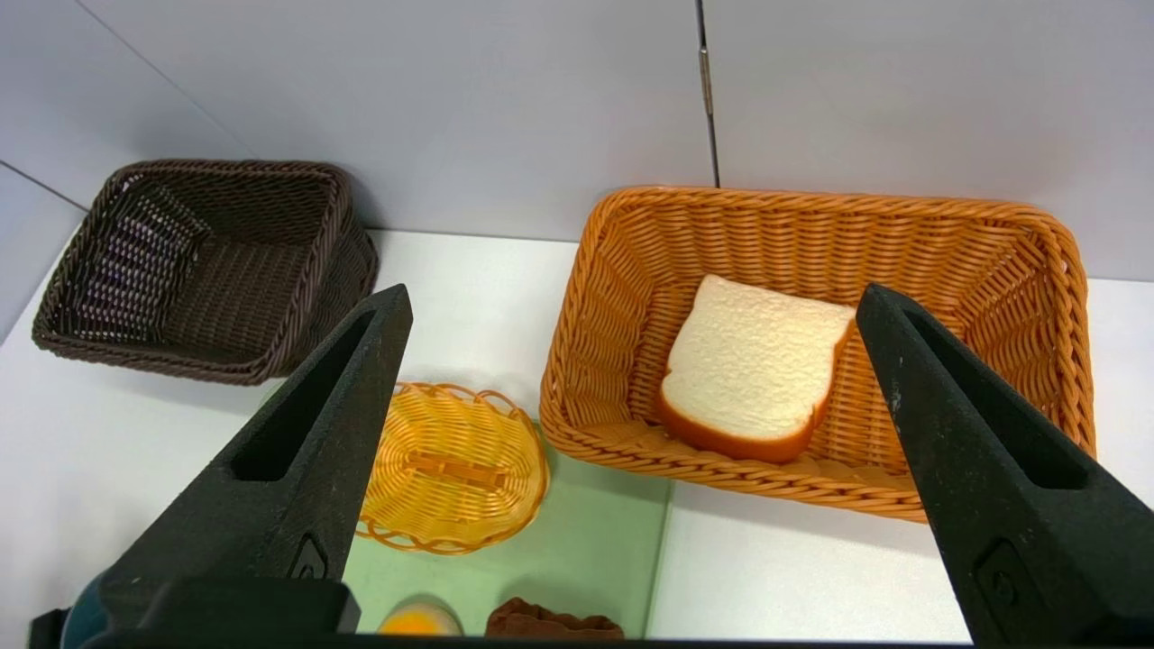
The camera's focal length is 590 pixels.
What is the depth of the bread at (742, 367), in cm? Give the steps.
True size ~ 10.0 cm
Edge pixels: (672, 347), (828, 393)
Apparent size = sqrt((828 - 672)**2 + (393 - 347)**2) = 163 px
Distance = focal length * true size / apparent size = 590 * 10.0 / 163 = 36.2 cm
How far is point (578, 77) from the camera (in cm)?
34.3
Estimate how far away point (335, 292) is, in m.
0.498
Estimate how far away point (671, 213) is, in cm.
42.2
